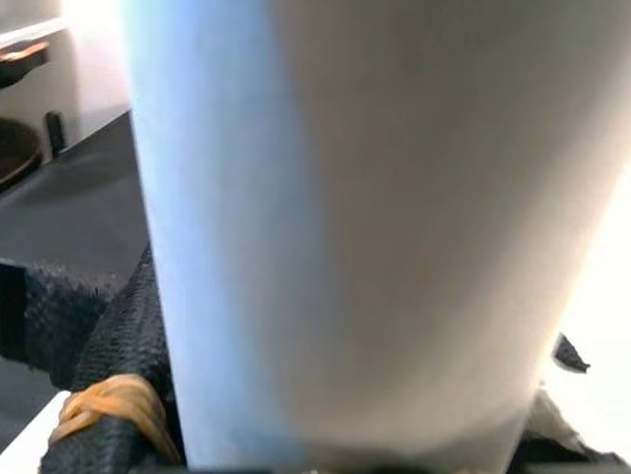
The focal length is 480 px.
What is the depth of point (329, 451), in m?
0.06
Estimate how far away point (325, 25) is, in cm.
3.9
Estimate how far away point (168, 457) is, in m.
0.07
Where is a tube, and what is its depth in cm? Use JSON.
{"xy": [356, 180], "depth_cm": 4.4}
